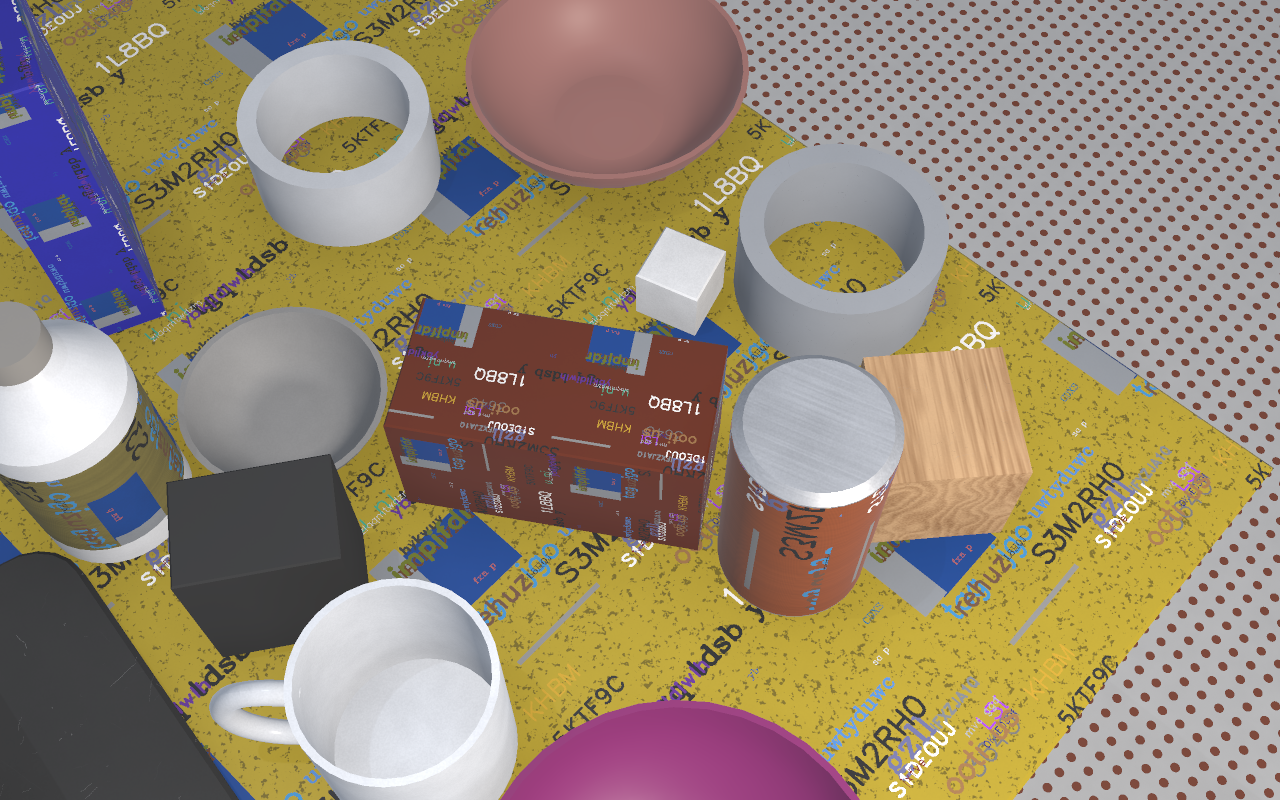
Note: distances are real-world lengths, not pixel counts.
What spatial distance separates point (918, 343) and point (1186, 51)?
5.054 ft

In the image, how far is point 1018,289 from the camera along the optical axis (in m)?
1.84

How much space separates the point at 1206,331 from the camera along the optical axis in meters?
1.81

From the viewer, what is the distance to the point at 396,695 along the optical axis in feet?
2.02

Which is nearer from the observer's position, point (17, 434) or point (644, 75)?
point (17, 434)

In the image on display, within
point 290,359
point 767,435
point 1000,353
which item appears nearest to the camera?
point 767,435

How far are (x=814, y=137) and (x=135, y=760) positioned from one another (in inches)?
59.77

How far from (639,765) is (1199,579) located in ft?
4.05

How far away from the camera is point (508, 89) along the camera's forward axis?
0.77 meters

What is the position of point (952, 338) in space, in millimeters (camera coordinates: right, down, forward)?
(154, -30, 709)

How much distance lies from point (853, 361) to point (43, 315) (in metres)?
0.40

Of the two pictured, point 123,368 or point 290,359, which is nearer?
point 123,368

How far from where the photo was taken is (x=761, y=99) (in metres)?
1.99

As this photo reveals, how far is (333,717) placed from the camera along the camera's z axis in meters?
0.60

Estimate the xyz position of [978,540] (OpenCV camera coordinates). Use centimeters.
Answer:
(15.4, 6.4, 65.6)

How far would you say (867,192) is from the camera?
71.6 cm

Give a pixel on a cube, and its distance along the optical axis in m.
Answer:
(680, 280), 0.686 m

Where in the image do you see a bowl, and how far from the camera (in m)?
(282,391), 0.689 m

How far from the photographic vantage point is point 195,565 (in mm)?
563
